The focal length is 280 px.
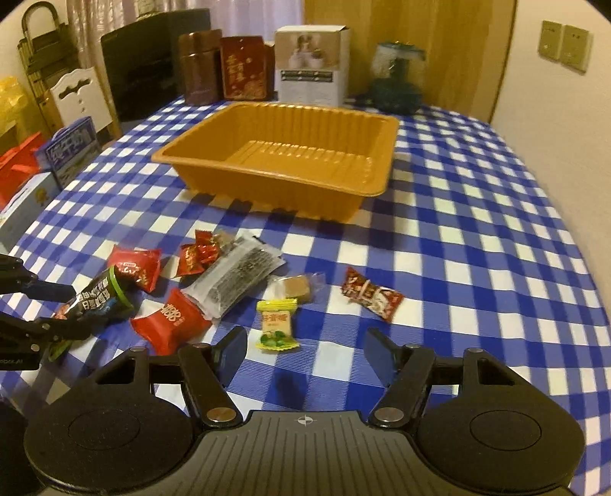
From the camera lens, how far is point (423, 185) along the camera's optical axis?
1.176ft

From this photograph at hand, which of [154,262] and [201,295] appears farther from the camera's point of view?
[154,262]

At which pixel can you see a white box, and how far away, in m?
(311, 71), 0.481 m

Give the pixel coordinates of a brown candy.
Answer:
[294, 286]

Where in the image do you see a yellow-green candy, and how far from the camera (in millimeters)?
(276,322), 212 millimeters

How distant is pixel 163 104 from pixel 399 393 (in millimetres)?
1043

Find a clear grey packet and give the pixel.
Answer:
(237, 279)

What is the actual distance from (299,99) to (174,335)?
0.54m

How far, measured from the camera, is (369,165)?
1.258 ft

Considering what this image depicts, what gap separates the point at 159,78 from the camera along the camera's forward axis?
700 mm

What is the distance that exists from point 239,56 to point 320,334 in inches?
24.00

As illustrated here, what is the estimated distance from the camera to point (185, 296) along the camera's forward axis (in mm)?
224

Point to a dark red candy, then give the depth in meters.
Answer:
[373, 293], 0.227 meters

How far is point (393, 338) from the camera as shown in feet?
0.70

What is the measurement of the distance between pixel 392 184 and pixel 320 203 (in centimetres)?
13.3

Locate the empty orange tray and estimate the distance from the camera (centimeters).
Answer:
[286, 194], 29.0 centimeters

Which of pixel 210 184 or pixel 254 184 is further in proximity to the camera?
pixel 210 184

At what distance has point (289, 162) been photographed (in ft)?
1.29

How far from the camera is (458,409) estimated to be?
0.05 metres

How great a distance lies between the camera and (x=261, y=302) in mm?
230

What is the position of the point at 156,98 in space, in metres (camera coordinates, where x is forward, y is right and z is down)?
(0.760, -0.510, -0.568)

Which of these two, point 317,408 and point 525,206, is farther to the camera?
point 525,206

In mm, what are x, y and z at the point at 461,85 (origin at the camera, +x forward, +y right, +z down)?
(533, 393, -450)
